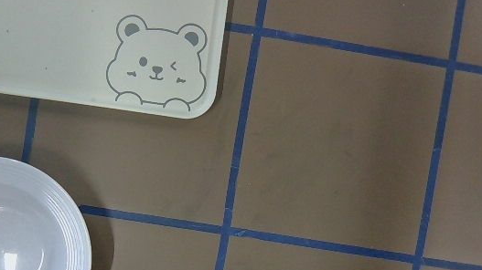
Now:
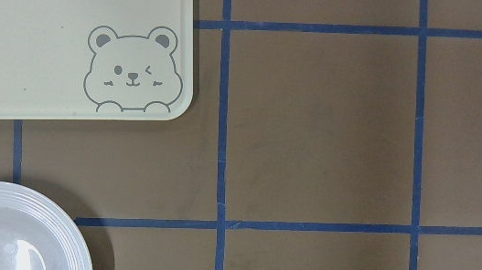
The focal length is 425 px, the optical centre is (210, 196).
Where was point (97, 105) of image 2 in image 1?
[117, 94]
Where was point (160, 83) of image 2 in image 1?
[184, 80]
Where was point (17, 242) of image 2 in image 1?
[18, 222]
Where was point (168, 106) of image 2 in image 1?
[189, 104]
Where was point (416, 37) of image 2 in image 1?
[444, 70]
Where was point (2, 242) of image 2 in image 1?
[2, 220]
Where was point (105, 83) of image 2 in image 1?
[128, 73]
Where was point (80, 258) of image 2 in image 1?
[80, 246]
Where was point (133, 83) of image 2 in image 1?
[156, 77]
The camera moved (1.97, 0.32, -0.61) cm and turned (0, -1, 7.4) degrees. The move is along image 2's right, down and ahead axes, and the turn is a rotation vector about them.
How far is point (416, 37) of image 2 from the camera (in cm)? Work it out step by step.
In image 1: (444, 70)
Lens distortion: small
Corrected for the turn = (444, 70) rotated by (0, 1, -7.4) degrees = (435, 39)
Parallax in x = 435 - 416 = 19 px
Pixels from centre = 435 - 210 = 225 px
Depth = (focal length * move right - pixels from centre * move ahead) / parallax = (425 * 1.97 - 225 * (-0.61)) / 19 = (837.25 - (-137.25)) / 19 = 974.5 / 19 = 51.3 cm
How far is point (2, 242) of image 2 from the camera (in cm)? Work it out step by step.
In image 1: (2, 220)
Lens distortion: small
Corrected for the turn = (2, 220) rotated by (0, 1, -7.4) degrees = (16, 246)
Parallax in x = 16 - 2 = 14 px
Pixels from centre = 16 - 210 = -194 px
Depth = (focal length * move right - pixels from centre * move ahead) / parallax = (425 * 1.97 - (-194) * (-0.61)) / 14 = (837.25 - 118.34) / 14 = 718.91 / 14 = 51.4 cm
